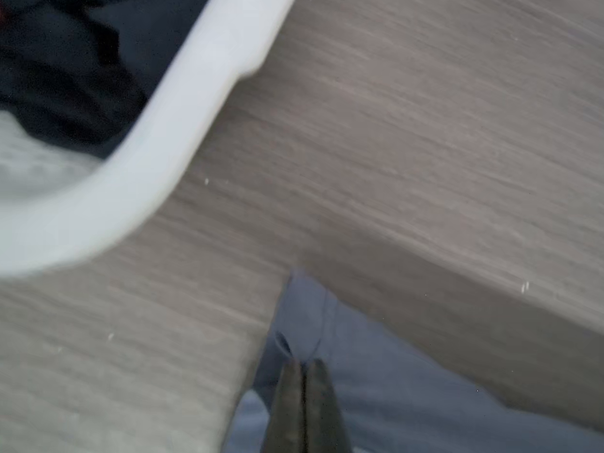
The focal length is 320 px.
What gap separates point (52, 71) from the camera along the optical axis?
0.451 ft

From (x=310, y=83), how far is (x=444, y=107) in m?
0.08

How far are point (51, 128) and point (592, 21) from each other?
1.100 feet

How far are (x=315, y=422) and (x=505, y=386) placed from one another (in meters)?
0.15

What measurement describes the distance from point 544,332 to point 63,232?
0.23 m

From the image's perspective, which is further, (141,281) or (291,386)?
(141,281)

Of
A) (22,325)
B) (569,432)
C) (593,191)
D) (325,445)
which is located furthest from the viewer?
(593,191)

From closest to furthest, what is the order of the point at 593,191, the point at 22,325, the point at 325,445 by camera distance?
the point at 325,445 < the point at 22,325 < the point at 593,191

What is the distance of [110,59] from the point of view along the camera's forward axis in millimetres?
141

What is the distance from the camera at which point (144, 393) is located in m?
0.16

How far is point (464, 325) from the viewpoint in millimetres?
180

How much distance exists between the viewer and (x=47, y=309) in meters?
0.15

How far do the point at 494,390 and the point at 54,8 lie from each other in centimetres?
27.1

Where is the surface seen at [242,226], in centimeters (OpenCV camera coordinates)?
(-3.1, -0.1, 17.0)

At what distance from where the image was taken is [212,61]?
80 millimetres

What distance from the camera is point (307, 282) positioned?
0.17 meters

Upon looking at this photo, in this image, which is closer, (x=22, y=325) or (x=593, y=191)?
(x=22, y=325)

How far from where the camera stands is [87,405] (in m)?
0.15

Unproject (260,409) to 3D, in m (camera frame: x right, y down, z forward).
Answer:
(-0.020, 0.081, 0.161)

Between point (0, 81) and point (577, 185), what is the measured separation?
308 millimetres

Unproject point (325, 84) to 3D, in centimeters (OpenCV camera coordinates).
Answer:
(1.4, -7.8, 18.4)

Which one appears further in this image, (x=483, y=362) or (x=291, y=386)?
(x=483, y=362)

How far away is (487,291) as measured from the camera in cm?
18.4
